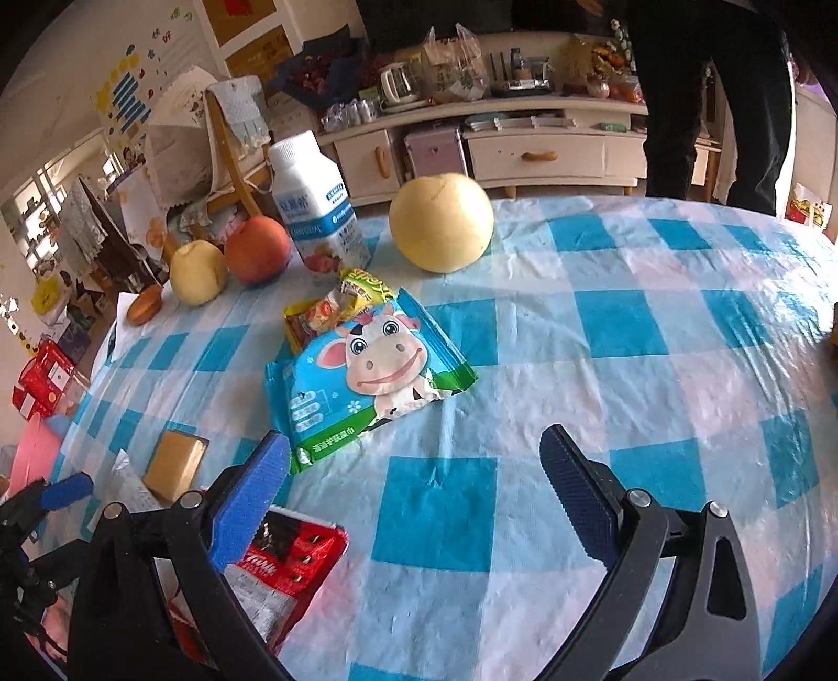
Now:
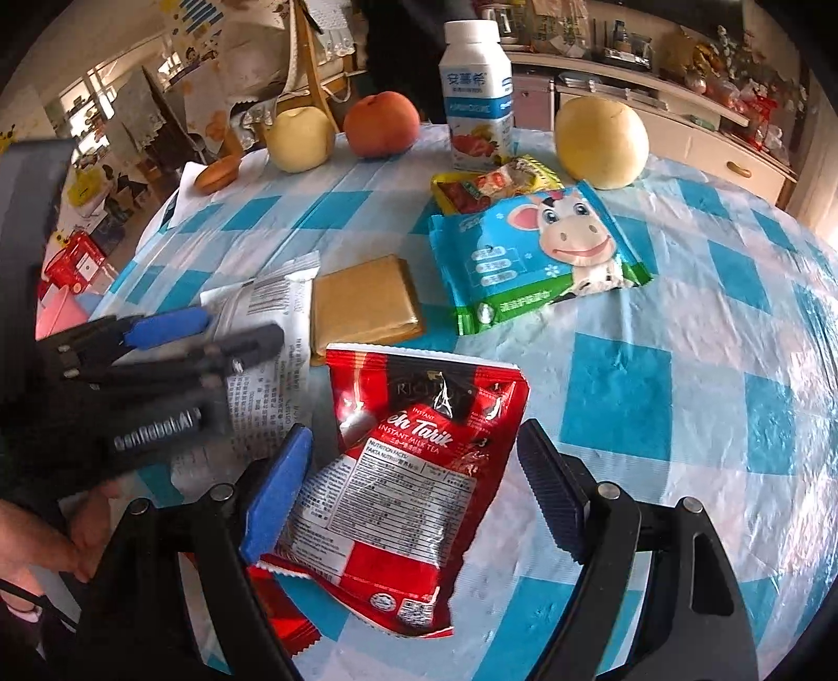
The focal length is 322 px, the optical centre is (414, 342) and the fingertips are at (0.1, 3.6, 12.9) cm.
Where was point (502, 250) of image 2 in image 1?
[312, 394]
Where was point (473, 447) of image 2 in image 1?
[290, 579]
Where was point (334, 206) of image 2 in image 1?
[222, 344]
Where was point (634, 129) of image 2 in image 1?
[467, 199]
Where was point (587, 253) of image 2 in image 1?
[392, 377]
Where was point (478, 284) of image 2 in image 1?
[294, 431]
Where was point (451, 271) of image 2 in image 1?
[279, 418]
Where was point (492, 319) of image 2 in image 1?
[310, 459]
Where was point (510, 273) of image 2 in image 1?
[318, 416]
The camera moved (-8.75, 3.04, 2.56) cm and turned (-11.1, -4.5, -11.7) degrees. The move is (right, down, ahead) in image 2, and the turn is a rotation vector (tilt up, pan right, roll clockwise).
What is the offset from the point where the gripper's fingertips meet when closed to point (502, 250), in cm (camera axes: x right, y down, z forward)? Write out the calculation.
Match in image 1: (312, 394)
Lens distortion: small
Corrected for the turn = (312, 394) rotated by (11.1, 4.5, 11.7) degrees = (338, 313)
Shift in x = 338 − 502 = -164 px
Pixels from centre = 338 − 414 = -76 px
Depth = (focal length × move right − pixels from centre × move ahead) / shift = (322 × (-8.75) − (-76) × 2.56) / (-164) = (-2817.5 − (-194.56)) / (-164) = -2622.94 / (-164) = 16.0 cm
Right of the camera ≈ 4.6 cm
Down from the camera ≈ -4.8 cm
From the fingertips = (right, down, depth) − fingertips = (4.6, -4.8, 16.0) − (0.1, 3.6, 12.9) = (4.5, -8.4, 3.1) cm
If I closed now, would that point be between the fingertips? no
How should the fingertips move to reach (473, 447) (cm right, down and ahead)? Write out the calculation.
Match in image 1: (290, 579)
Lens distortion: too large to triangulate
Depth ≈ 11.0 cm
Right of the camera = (x − centre x) × depth / focal length = (473 − 414) × 11.0 / 322 = 2.0 cm
Down from the camera = (y − centre y) × depth / focal length = (447 − 342) × 11.0 / 322 = 3.6 cm
From the fingertips = (right, down, depth) − fingertips = (2.0, 3.6, 11.0) − (0.1, 3.6, 12.9) = (1.9, 0.0, -1.9) cm
If I closed now, would that point be between the fingertips? yes
